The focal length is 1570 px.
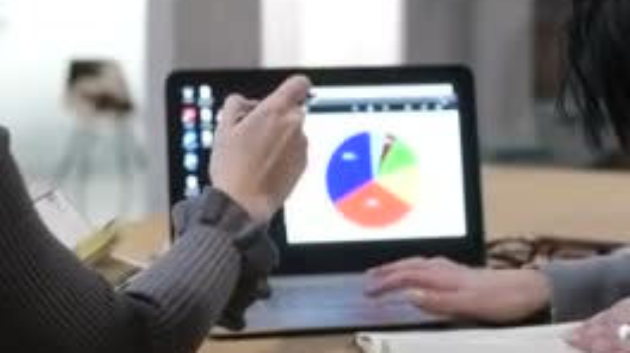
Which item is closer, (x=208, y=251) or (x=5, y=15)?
(x=208, y=251)

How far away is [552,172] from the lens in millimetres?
2758

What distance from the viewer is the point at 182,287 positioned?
3.74 feet

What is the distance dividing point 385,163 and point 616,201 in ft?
2.56

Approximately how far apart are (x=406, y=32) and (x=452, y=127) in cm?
391

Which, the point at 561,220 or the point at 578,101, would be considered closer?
the point at 578,101

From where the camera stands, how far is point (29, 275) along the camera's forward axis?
1.02 meters

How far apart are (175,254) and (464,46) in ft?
15.2

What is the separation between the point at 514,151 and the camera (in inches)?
200

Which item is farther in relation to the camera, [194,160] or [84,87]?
[84,87]

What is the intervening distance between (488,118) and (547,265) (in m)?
4.09

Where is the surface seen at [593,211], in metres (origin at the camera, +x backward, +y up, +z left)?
(-2.35, -0.05, -0.41)

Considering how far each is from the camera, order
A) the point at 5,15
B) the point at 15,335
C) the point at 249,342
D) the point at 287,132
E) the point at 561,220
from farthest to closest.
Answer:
the point at 5,15 > the point at 561,220 > the point at 249,342 > the point at 287,132 > the point at 15,335

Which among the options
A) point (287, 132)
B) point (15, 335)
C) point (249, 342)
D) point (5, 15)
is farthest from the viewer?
point (5, 15)

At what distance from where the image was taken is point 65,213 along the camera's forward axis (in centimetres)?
170

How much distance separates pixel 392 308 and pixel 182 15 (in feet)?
5.33

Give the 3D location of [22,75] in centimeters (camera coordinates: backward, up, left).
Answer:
(-442, 29, 83)

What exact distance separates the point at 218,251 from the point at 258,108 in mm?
160

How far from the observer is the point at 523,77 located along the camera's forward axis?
5.64 metres

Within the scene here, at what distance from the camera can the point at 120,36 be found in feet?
15.1

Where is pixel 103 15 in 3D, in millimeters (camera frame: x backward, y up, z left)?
(-4534, 468, 614)

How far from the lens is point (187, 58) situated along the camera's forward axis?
317 cm

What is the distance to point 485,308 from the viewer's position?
61.5 inches
